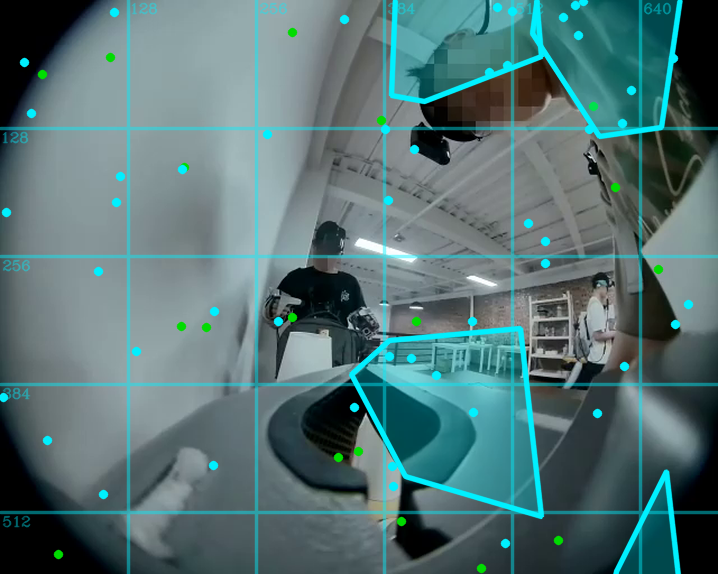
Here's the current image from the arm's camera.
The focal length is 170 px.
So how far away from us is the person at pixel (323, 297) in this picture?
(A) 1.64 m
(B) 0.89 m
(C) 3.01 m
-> B
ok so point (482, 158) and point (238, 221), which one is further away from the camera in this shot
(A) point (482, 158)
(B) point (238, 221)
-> A
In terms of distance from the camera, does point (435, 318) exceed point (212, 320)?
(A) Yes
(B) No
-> A
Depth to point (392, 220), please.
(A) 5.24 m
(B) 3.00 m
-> B
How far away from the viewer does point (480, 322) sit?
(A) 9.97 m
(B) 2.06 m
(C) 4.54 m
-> C
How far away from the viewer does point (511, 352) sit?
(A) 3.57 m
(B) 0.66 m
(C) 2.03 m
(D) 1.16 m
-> A
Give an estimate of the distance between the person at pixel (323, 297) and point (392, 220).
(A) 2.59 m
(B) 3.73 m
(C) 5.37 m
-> A
